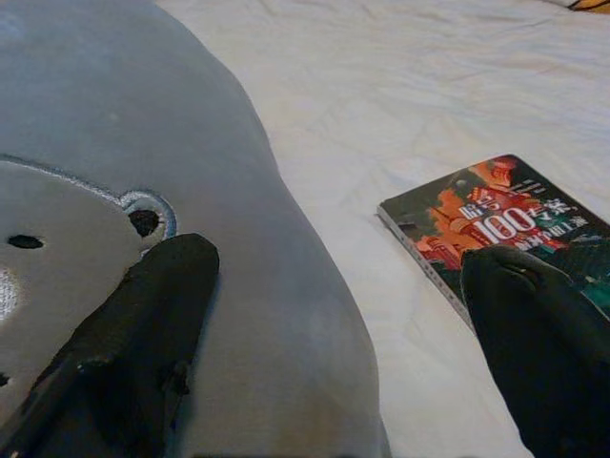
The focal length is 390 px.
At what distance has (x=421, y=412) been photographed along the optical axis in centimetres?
24.6

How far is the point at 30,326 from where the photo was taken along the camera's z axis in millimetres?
75

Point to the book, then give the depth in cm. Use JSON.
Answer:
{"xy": [496, 224], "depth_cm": 32.0}

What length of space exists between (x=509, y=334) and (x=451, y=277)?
8.65 inches

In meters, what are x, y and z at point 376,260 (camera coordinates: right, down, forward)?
(0.056, 0.024, 0.328)

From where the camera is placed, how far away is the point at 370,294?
30.5 cm

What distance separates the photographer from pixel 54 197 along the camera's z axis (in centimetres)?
9.1

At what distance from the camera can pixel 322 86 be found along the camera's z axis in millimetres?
557

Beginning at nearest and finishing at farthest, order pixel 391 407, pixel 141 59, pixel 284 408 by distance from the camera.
1. pixel 284 408
2. pixel 141 59
3. pixel 391 407

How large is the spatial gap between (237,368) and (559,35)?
76.9 cm

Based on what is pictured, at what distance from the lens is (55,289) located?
78 mm

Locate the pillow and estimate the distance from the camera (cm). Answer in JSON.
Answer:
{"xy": [96, 143], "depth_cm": 11.1}

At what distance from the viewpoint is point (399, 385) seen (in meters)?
0.257

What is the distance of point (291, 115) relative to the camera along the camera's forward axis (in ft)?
1.647

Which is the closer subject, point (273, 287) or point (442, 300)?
point (273, 287)

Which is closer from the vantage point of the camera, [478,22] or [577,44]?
[577,44]

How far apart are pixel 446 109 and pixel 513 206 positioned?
0.686 ft

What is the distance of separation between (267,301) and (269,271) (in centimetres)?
1.1

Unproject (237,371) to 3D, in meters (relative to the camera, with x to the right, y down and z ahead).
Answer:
(-0.018, 0.035, 0.100)
